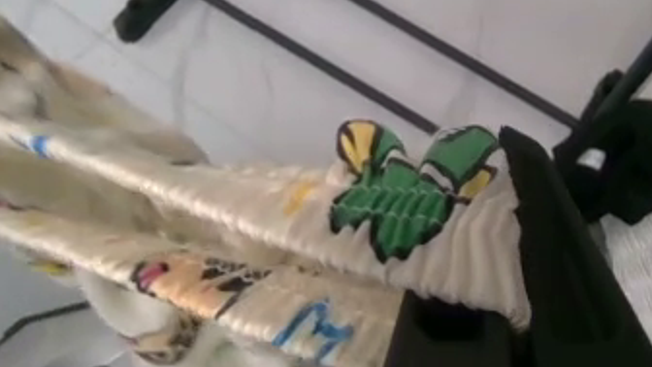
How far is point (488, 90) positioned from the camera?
1.038 metres

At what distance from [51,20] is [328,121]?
47.8cm

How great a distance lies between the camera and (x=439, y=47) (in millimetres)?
1064

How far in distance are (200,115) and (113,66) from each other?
0.536 feet

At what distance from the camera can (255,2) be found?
1.104m

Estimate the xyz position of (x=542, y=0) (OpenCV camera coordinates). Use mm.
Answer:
(394, -335, 1094)

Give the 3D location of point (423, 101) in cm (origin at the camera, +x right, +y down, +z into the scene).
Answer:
(16.4, -13.6, 103.5)

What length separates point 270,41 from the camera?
1079 millimetres

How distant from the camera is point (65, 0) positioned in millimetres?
1107

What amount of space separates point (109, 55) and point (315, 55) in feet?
1.066

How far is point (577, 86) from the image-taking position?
3.400 feet

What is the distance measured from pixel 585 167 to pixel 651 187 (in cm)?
6.6

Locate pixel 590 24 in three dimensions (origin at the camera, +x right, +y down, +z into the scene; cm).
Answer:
(48.1, -29.1, 107.7)

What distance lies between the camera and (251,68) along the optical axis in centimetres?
106.3

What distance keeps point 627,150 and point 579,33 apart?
27.03 inches

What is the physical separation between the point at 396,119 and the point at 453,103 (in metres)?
0.100

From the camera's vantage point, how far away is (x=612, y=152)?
48.0cm

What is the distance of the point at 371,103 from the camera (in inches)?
40.76
